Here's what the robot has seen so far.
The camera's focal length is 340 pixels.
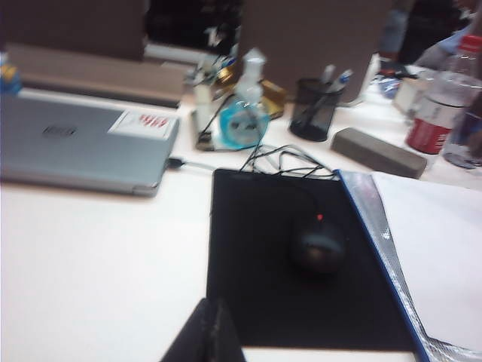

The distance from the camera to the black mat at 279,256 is 38.6 cm.
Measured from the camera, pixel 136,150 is 49.7 cm away.
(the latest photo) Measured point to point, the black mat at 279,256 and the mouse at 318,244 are 4.7 cm apart.
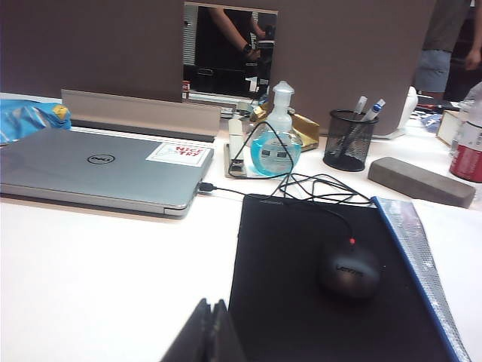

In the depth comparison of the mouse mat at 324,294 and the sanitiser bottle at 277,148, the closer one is the mouse mat.
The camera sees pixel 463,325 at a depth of 31.5 cm.
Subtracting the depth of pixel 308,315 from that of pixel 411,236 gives 11.6 cm.
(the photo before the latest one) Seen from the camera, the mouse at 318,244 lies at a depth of 37.0 cm.
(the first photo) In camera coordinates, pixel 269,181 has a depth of 52.0 cm.
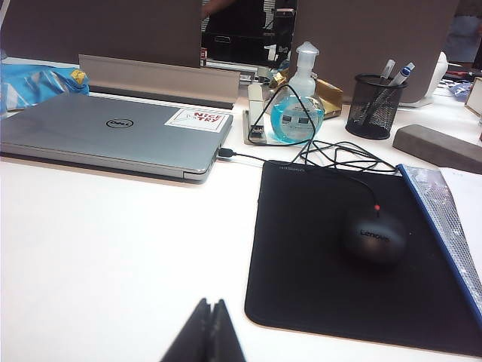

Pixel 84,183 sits 42.0 cm from the camera.
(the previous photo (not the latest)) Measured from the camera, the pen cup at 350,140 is 65.8 cm away.
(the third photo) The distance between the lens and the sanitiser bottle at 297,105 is 55.5 cm.
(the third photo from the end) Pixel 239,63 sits 78.4 cm from the camera.
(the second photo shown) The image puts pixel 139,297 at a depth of 32.2 cm.
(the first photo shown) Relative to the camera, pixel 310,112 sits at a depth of 67.3 cm.
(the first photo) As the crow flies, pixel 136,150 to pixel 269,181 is 20.1 cm.
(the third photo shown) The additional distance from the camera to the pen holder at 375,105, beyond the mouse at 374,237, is 29.8 cm.
